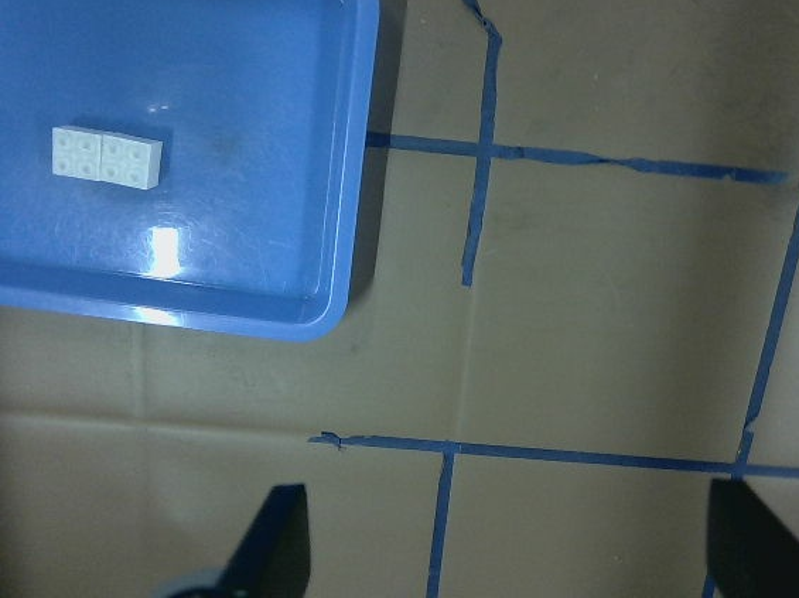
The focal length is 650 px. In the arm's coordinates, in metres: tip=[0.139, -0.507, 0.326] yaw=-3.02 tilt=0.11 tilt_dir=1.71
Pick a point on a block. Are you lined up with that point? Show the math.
Block: pixel (130, 159)
Where the gripper would land: (471, 247)
Gap right in the picture ≈ -0.230 m
Gap up in the picture ≈ 0.071 m
Picture right, in the arm's axes = (cos(yaw), sin(yaw)) = (cos(-3.02), sin(-3.02)) = (-0.993, -0.121)
Picture up, in the arm's axes = (-sin(yaw), cos(yaw)) = (0.121, -0.993)
Move = gap right · picture right + gap up · picture up = -0.230 · (-0.993, -0.121) + 0.071 · (0.121, -0.993) = (0.237, -0.043) m
New position = tip + move = (0.139, -0.507) + (0.237, -0.043) = (0.376, -0.550) m
Distance to move = √(0.237² + (-0.043)²) = 0.241 m
Lined up (within 0.02 m)? 0.241 ≥ 0.02, so no
